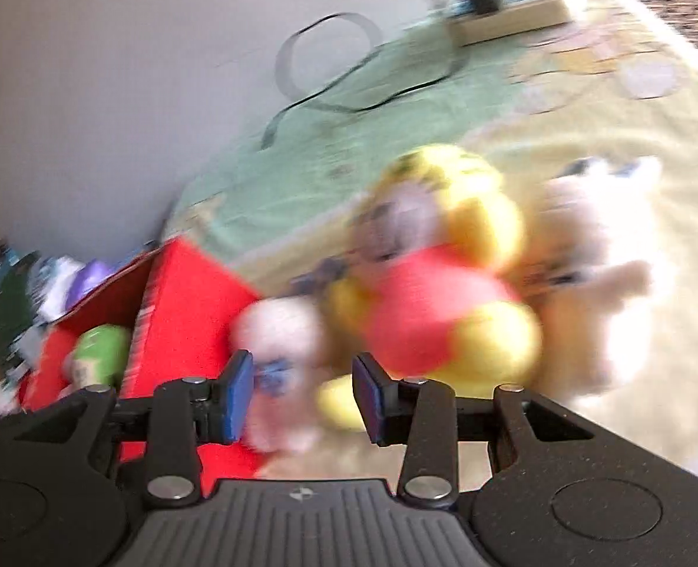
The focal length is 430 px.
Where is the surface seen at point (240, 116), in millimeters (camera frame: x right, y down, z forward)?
(-164, -255, 635)

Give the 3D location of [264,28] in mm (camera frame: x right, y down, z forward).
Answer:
(-109, -342, 521)

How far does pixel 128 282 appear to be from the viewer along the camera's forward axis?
0.359m

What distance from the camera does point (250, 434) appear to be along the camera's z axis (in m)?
0.301

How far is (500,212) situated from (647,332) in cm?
9.8

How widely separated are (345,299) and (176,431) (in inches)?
7.94

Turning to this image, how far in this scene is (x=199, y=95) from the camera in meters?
0.606

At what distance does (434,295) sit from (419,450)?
5.57 inches

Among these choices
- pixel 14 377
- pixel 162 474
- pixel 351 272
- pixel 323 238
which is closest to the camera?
pixel 162 474

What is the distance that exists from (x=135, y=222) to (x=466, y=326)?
81.7cm

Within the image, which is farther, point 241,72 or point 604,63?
point 241,72

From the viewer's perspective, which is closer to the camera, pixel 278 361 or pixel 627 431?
pixel 627 431

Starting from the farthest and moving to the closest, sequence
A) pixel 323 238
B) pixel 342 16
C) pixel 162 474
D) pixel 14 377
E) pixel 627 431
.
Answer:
1. pixel 14 377
2. pixel 342 16
3. pixel 323 238
4. pixel 627 431
5. pixel 162 474

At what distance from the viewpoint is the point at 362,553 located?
0.048 m

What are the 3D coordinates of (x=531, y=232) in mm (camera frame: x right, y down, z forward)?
(88, -24, 200)

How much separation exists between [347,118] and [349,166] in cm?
8.9

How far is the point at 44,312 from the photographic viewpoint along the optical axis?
26.71 inches

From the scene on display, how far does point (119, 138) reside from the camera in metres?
0.665

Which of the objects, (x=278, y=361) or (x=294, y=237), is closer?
(x=278, y=361)

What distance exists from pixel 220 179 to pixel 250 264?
0.251 m

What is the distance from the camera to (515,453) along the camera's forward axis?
7.0 cm

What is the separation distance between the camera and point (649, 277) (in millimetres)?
157

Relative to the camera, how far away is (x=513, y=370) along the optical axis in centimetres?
18.3
